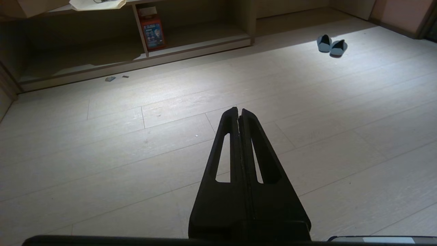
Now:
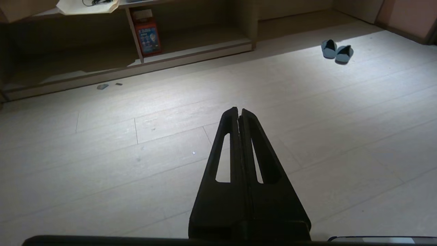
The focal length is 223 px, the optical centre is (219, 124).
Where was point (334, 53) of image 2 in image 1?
[329, 47]
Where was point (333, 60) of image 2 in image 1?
[328, 53]
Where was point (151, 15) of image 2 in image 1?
[155, 12]
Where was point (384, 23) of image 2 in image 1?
[377, 19]
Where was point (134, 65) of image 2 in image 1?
[139, 58]
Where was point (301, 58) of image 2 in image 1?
[298, 52]
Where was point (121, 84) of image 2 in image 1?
[127, 76]
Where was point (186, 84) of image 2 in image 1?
[189, 76]
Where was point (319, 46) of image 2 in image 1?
[315, 41]
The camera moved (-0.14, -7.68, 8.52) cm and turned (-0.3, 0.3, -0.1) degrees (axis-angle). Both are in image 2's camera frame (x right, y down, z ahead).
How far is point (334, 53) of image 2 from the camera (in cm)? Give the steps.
In image 1: (329, 47)
Lens distortion: small
Without the rotation = (329, 47) rotated by (0.3, -0.3, 0.1) degrees = (328, 46)
Parallax in y = 46 - 53 = -7 px, too small to triangulate
Estimated depth ≈ 158.5 cm
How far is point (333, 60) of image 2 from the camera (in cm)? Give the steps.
In image 1: (328, 53)
Lens distortion: small
Without the rotation = (328, 53) rotated by (0.3, -0.3, 0.1) degrees = (327, 52)
Parallax in y = 52 - 60 = -8 px, too small to triangulate
Estimated depth ≈ 154.1 cm
